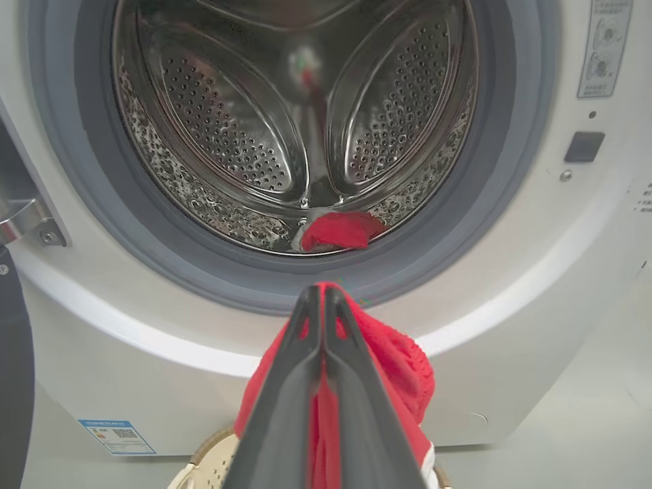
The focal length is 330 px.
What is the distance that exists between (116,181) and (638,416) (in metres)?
0.804

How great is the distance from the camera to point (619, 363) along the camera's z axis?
2.013 ft

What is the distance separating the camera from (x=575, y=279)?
267mm

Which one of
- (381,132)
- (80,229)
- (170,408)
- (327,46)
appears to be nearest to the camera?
(80,229)

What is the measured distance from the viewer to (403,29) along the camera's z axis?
1.493ft

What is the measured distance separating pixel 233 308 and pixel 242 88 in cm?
36.3

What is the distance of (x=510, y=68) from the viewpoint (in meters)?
0.195

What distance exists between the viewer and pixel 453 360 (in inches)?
12.58

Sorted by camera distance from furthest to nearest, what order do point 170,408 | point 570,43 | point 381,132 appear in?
point 381,132, point 170,408, point 570,43

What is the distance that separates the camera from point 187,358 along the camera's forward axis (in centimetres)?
30.2

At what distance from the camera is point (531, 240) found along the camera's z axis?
0.859 feet

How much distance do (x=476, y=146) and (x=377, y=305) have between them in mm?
150

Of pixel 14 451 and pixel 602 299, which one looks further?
pixel 602 299

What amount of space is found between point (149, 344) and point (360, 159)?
0.425 metres

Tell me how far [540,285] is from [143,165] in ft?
1.140

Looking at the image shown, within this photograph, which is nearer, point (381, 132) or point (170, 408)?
point (170, 408)

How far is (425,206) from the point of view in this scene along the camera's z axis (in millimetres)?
291

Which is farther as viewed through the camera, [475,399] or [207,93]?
[207,93]

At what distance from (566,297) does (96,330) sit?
1.314 feet

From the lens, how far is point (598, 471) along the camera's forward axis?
0.454 m

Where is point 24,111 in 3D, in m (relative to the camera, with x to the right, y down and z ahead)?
(-0.179, -0.080, 0.189)

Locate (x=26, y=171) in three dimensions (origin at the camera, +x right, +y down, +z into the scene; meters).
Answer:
(-0.194, -0.048, 0.205)

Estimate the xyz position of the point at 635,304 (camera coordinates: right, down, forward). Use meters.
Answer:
(0.712, 0.138, 0.748)
